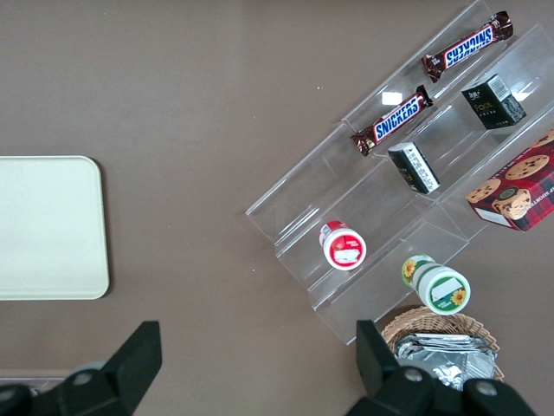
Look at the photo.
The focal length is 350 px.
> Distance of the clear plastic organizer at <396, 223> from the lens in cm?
approximately 61.0cm
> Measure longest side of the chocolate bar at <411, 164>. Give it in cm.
approximately 7.4cm
